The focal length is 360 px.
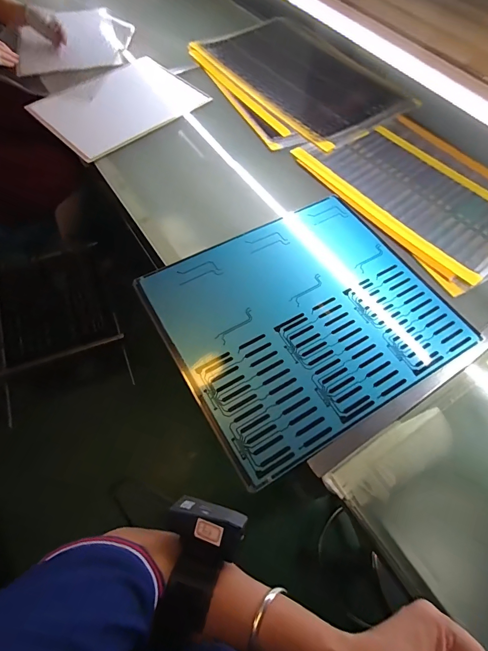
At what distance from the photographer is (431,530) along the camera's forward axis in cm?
74.6

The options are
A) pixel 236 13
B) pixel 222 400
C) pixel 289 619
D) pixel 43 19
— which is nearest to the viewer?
pixel 289 619

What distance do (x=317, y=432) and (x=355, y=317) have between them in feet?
0.76

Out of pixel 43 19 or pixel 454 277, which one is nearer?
pixel 454 277

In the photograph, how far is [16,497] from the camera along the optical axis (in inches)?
47.65

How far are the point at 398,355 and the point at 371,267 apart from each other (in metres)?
0.20

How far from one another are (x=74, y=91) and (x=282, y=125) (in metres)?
0.64

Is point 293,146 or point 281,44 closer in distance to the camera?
point 293,146

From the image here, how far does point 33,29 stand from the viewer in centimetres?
109.8

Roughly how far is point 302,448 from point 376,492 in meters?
0.12

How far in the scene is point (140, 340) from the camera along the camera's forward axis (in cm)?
137.8

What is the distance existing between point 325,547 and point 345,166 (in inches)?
42.82

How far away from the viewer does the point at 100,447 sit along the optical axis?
4.432 feet

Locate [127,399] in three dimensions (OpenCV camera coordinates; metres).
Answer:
(-0.449, 0.282, 1.389)

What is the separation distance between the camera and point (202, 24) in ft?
5.88

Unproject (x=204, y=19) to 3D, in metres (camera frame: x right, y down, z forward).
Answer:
(-0.195, -1.504, 1.774)

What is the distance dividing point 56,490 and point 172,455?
0.41 meters

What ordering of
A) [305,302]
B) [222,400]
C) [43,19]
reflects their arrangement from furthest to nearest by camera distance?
[43,19], [305,302], [222,400]

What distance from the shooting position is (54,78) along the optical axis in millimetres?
1058

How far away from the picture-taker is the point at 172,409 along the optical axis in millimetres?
1396

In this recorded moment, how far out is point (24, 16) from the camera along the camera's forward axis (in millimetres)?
1106

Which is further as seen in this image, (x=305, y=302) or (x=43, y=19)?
(x=43, y=19)

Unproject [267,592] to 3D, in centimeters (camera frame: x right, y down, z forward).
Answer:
(1.9, 21.9, 30.1)
